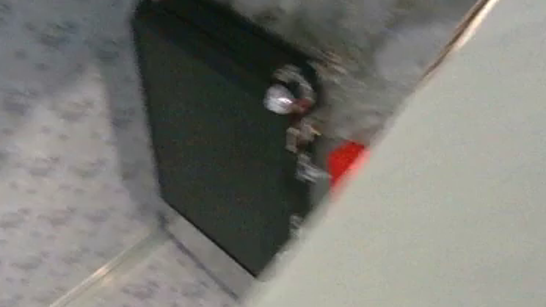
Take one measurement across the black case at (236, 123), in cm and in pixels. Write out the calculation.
Physical span ≈ 29.4 cm
Opposite edges: (216, 3), (261, 271)
Span in the image = √((261 - 216)² + (271 - 3)²) = 272 px
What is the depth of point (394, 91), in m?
0.45
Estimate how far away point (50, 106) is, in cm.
68.9
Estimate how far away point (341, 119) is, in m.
0.51
